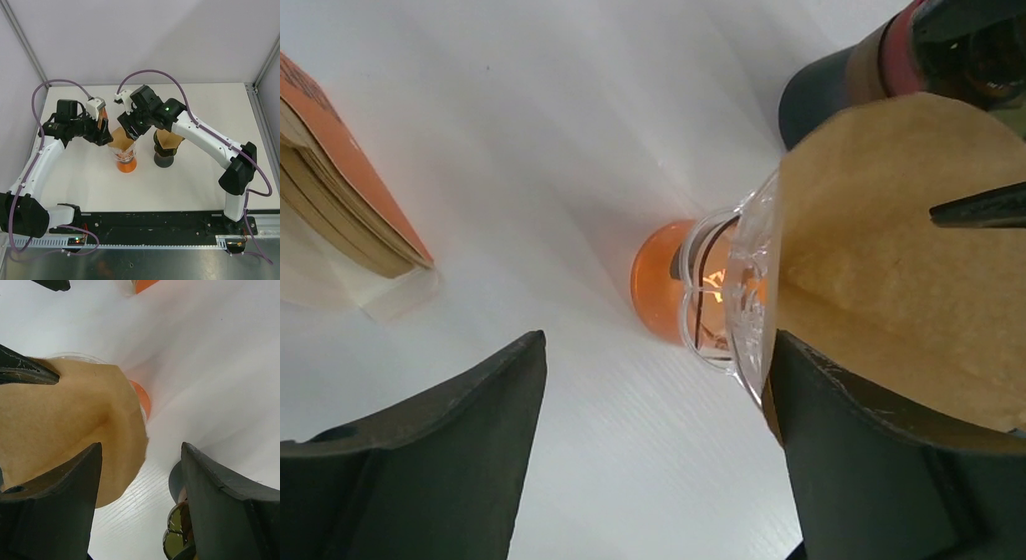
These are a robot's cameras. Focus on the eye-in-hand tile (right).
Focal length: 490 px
depth of the filter seen at (907,254)
In centimetres, please.
17.2 cm
Looking at this photo, what's the depth of the orange holder seen at (322,191)? In centimetres, please.
22.8 cm
Please determine how far apart the filter seen at (907,254) and the orange holder seen at (322,191) are. In centimetres, please.
25.4 cm
Along the viewing direction, how far away is the surface at (434,214)? In centimetres, please.
31.5 cm
Where along the depth axis is the surface at (361,146), counting from the camera? In centimetres, please.
30.6 cm
